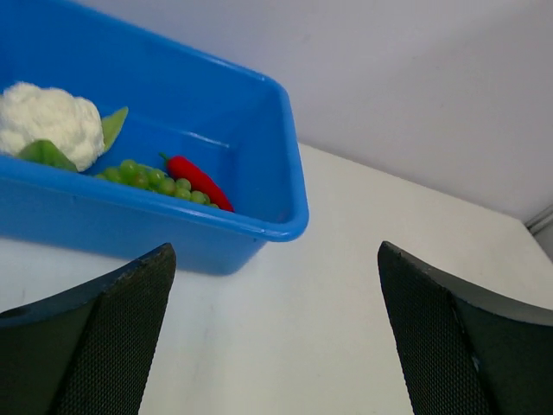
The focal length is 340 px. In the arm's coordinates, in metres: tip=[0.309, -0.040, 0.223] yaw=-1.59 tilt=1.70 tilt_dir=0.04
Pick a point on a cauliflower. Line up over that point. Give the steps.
Cauliflower: at (47, 121)
Spot straight below the gripper: (179, 397)
Offset right in the picture: about -0.191 m
Offset up in the picture: about 0.204 m
Picture right, in the arm's axes = (cos(yaw), sin(yaw)) = (cos(-1.59), sin(-1.59)) = (-0.019, -1.000)
Picture up, in the arm's axes = (-sin(yaw), cos(yaw)) = (1.000, -0.019)
Move = offset right * picture right + offset up * picture up = -0.191 * (-0.019, -1.000) + 0.204 * (1.000, -0.019) = (0.208, 0.187) m
New position = tip + move = (0.309, -0.040) + (0.208, 0.187) = (0.517, 0.147) m
Length of the move = sqrt(0.208^2 + 0.187^2) = 0.280 m
Lined up before moving (within 0.02 m)? 0.280 >= 0.02, so no
